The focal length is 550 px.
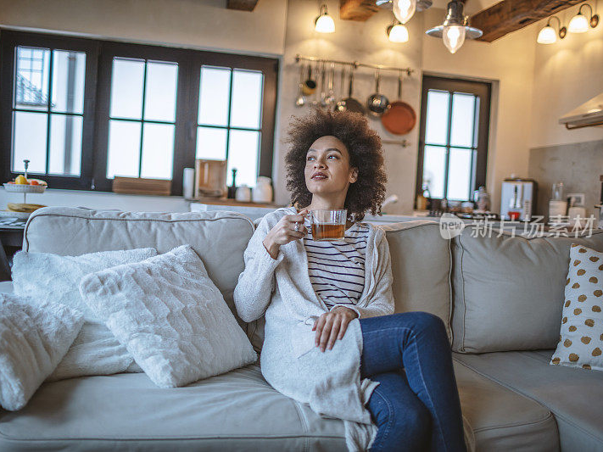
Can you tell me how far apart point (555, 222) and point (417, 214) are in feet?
3.62

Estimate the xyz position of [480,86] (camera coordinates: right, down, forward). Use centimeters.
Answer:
(165, -129, 508)

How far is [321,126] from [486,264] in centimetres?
82

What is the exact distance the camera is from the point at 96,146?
14.0ft

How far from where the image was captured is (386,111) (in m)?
4.74

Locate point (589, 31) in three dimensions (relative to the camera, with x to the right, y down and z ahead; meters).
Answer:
(2.26, -1.52, 4.33)

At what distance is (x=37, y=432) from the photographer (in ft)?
3.88

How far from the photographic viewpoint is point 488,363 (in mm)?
1951

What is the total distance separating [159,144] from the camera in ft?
14.5

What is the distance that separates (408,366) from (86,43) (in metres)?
3.83

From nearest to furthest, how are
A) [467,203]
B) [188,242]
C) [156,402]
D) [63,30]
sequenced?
[156,402], [188,242], [63,30], [467,203]

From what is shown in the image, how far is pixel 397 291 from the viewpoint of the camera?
2003mm

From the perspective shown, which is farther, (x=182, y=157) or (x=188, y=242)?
(x=182, y=157)

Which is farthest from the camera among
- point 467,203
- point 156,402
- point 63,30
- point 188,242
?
point 467,203

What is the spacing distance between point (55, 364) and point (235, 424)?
1.60 feet

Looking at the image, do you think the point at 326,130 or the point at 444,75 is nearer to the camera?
the point at 326,130

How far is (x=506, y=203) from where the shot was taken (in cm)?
484

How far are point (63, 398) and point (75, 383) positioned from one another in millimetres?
94

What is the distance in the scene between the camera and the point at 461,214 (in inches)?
170

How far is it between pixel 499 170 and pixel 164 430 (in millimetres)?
4473

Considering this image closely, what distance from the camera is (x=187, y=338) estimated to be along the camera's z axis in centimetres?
152

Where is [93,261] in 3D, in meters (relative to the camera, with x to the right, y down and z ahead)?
(-0.64, 0.11, 1.66)
